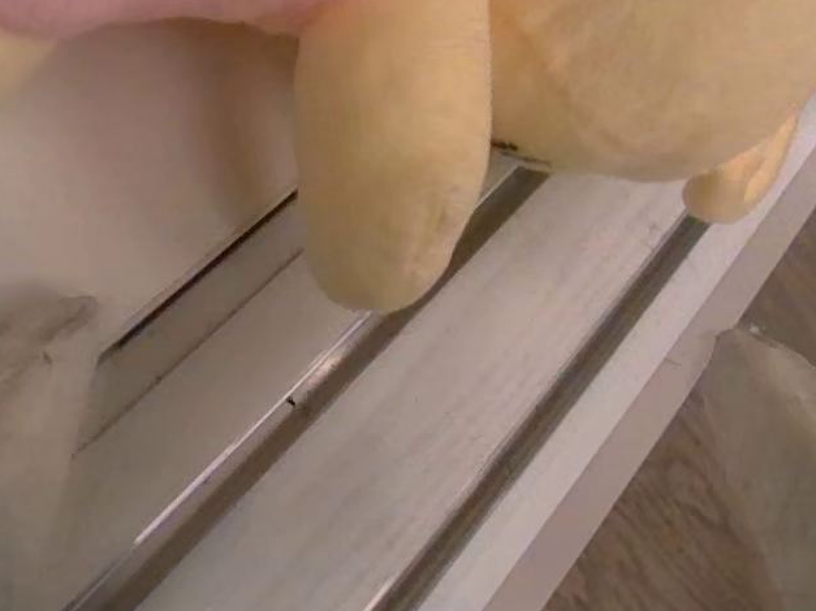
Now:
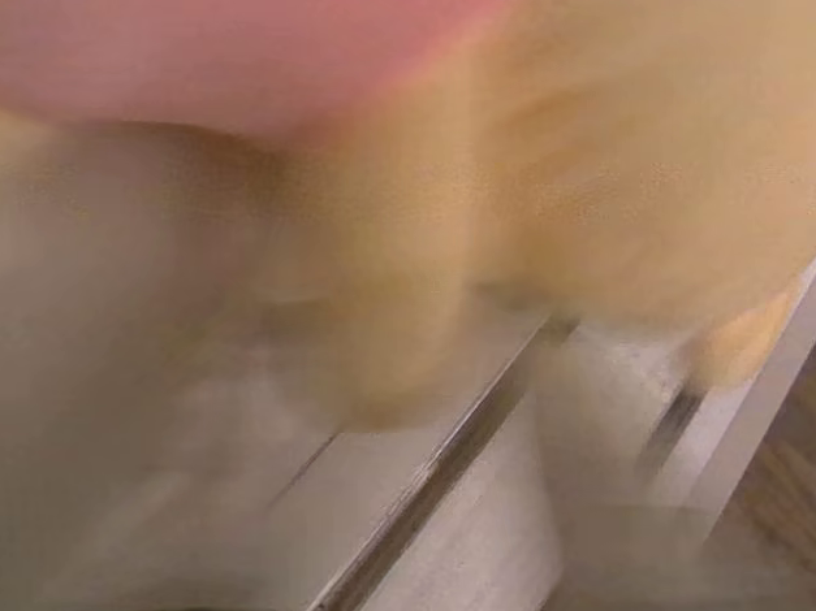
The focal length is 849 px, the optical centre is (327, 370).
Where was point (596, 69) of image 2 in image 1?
out of view
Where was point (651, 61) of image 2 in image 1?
out of view
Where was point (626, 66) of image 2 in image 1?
out of view
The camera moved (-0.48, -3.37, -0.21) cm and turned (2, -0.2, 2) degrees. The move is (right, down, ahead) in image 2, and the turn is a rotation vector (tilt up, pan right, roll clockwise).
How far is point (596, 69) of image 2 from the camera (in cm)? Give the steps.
In image 1: out of view, so can't triangulate
Depth ≈ 11.5 cm
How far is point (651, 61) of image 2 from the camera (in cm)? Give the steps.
In image 1: out of view, so can't triangulate
Depth ≈ 11.5 cm
